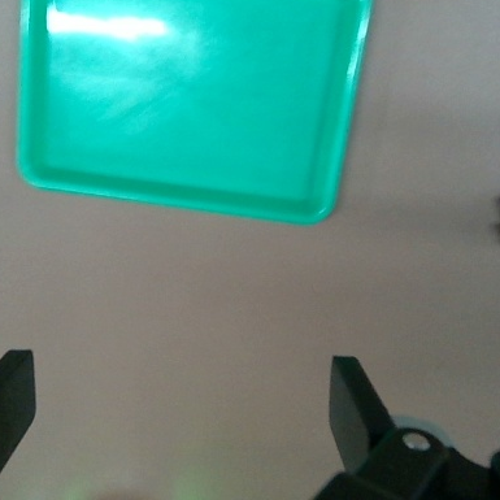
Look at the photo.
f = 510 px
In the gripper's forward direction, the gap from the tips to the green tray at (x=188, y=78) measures 372 millimetres.
